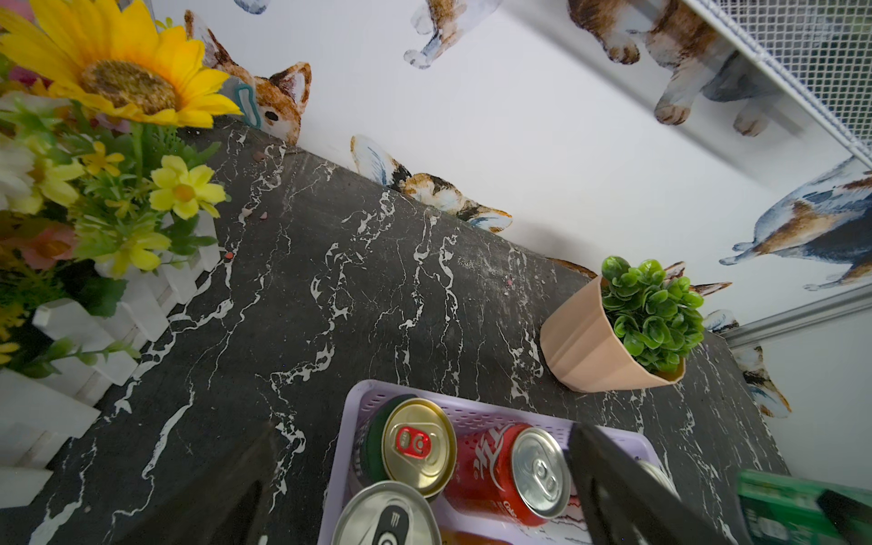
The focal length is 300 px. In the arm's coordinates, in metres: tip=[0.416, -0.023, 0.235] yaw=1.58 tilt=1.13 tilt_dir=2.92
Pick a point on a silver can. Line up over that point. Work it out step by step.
Silver can: at (386, 515)
Spot straight below the gripper: (332, 469)
Gap right in the image ≈ 0.021 m
Gap up in the image ≈ -0.022 m
Image right, in the arm's axes = (cos(yaw), sin(yaw)) = (cos(1.58), sin(1.58)) = (-0.009, 1.000)
Image up, in the arm's axes = (-sin(yaw), cos(yaw)) = (-1.000, -0.009)
Move = gap right * image right + gap up * image up = 0.021 * (-0.009, 1.000) + (-0.022) * (-1.000, -0.009) = (0.022, 0.021) m
Goal = tip + move = (0.416, -0.023) + (0.022, 0.021) = (0.438, -0.002) m
Length of the move = sqrt(0.022^2 + 0.021^2) = 0.030 m
Lined up before moving (within 0.02 m)? 0.030 >= 0.02, so no
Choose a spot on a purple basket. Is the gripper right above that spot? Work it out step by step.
Purple basket: at (470, 415)
Spot straight below the gripper: (332, 469)
Gap right in the image ≈ 0.113 m
Gap up in the image ≈ 0.040 m
Image right, in the arm's axes = (cos(yaw), sin(yaw)) = (cos(1.58), sin(1.58)) = (-0.009, 1.000)
Image up, in the arm's axes = (-sin(yaw), cos(yaw)) = (-1.000, -0.009)
Move = gap right * image right + gap up * image up = 0.113 * (-0.009, 1.000) + 0.040 * (-1.000, -0.009) = (-0.041, 0.113) m
Goal = tip + move = (0.416, -0.023) + (-0.041, 0.113) = (0.375, 0.090) m
Length of the move = sqrt((-0.041)^2 + 0.113^2) = 0.120 m
Lined up (within 0.02 m)? 0.120 >= 0.02, so no
